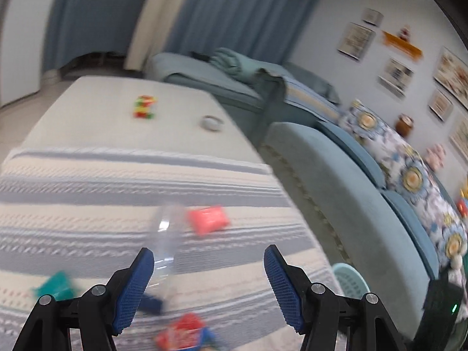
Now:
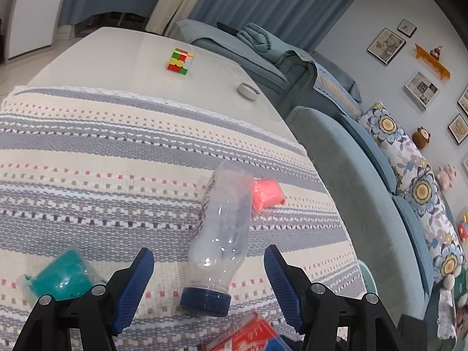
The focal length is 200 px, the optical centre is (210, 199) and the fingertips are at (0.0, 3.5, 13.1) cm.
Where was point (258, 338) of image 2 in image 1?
[190, 330]
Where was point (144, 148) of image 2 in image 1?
[112, 195]
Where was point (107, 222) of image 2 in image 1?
[86, 252]
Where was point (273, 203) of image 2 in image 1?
[218, 227]
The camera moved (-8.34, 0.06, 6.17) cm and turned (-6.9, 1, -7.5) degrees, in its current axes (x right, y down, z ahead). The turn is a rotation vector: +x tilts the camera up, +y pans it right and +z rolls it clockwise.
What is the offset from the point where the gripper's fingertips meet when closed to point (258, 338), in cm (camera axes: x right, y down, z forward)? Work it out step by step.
In image 1: (190, 330)
Lens distortion: too large to triangulate
Depth ≈ 13.9 cm
Right of the camera ≈ 4.2 cm
Down from the camera ≈ 12.1 cm
Offset = (right, down, depth) − fingertips = (4.2, 12.1, 13.9) − (0.0, 3.5, 13.1) = (4.2, 8.6, 0.8) cm
Is that point where the fingertips would close? no
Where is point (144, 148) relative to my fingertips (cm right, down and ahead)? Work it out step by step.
In image 1: (112, 195)
Lens distortion: too large to triangulate
Depth ≈ 24.3 cm
Right of the camera ≈ -8.6 cm
Down from the camera ≈ -6.6 cm
Offset = (right, down, depth) − fingertips = (-8.6, -6.6, 24.3) − (0.0, 3.5, 13.1) = (-8.6, -10.1, 11.2) cm
Is that point where the fingertips would close? no
